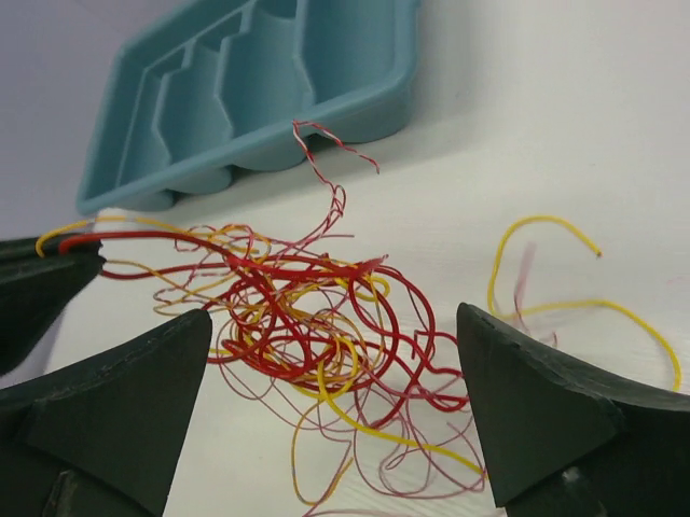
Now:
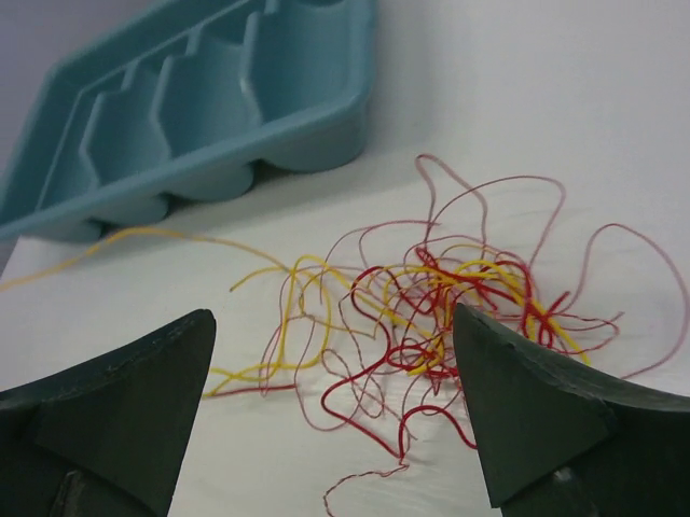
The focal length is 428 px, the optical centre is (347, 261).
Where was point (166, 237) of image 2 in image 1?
[231, 205]
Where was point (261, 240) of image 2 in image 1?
[316, 207]
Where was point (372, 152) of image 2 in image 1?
[418, 123]
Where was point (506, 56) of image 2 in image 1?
[550, 23]
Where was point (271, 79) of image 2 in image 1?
[322, 55]
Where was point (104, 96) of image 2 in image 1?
[169, 75]
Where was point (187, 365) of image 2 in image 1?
on the gripper
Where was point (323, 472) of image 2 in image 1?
[375, 406]
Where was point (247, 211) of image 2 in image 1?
[303, 180]
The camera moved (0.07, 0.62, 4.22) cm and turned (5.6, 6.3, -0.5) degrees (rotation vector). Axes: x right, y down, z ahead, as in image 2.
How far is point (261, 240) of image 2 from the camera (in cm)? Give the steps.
In image 1: (316, 207)
Lens distortion: small
Corrected for the turn = (316, 207) rotated by (-5.6, -6.3, 0.5) degrees = (269, 248)
Parallax in x = 269 - 261 = 8 px, too small to triangulate
Depth by eye: about 41.3 cm
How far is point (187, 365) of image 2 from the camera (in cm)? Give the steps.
In image 1: it moves with the camera, so can't triangulate
Depth by eye: about 12.2 cm
